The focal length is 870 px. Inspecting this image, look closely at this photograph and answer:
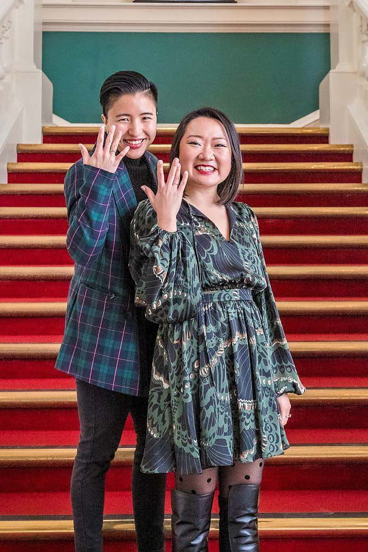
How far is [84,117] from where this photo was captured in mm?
6521

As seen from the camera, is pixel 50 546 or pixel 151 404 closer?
pixel 151 404

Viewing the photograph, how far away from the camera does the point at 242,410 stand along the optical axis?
6.63 ft

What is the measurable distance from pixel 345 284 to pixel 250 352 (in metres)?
1.77

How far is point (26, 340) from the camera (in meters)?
3.40

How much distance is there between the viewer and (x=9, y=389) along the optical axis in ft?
10.2

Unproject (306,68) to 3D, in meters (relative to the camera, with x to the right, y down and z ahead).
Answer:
(0.94, -1.59, 6.55)

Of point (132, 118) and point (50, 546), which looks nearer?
point (132, 118)

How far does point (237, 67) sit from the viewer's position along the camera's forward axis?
6524 millimetres

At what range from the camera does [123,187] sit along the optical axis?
2183 mm

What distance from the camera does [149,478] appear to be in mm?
2329

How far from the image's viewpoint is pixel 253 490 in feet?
6.81

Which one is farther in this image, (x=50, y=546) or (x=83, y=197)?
(x=50, y=546)

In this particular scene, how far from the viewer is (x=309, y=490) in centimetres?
283

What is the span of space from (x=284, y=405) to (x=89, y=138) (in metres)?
3.27

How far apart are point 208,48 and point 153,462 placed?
494 cm

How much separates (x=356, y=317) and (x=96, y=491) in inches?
63.6

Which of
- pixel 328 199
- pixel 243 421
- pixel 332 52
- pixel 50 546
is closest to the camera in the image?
pixel 243 421

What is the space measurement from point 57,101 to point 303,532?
4607mm

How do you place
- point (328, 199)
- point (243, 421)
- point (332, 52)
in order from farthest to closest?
point (332, 52) → point (328, 199) → point (243, 421)

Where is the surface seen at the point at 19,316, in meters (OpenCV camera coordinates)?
(-0.65, 0.16, 3.49)

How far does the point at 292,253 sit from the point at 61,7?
3414 millimetres

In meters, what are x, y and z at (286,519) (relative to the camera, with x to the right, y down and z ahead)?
(0.30, 0.69, 2.58)
